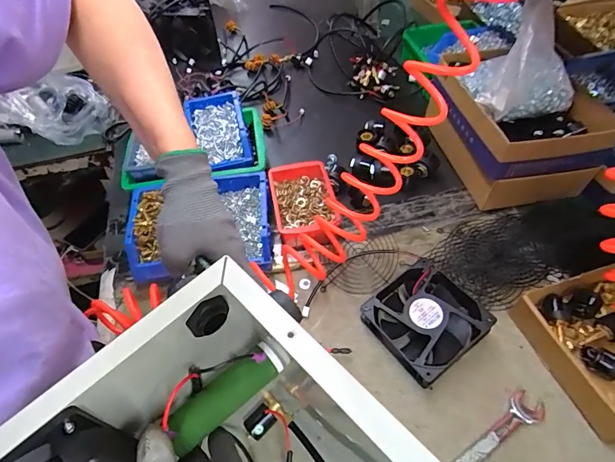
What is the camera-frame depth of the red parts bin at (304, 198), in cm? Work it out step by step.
Opposite edges: (298, 163), (311, 234)
Real size across the view: about 12.0 cm
Size in pixels = sqrt((311 - 298)^2 + (234 - 163)^2) = 72 px
Focal length: about 390 px
Depth = focal length * real size / size in pixels = 390 * 12.0 / 72 = 65.0 cm
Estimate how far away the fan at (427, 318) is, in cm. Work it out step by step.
Opposite edges: (392, 281), (461, 357)
Real size across the view: about 13.5 cm
Size in pixels = sqrt((461 - 392)^2 + (357 - 281)^2) = 103 px
Depth = focal length * real size / size in pixels = 390 * 13.5 / 103 = 51.1 cm
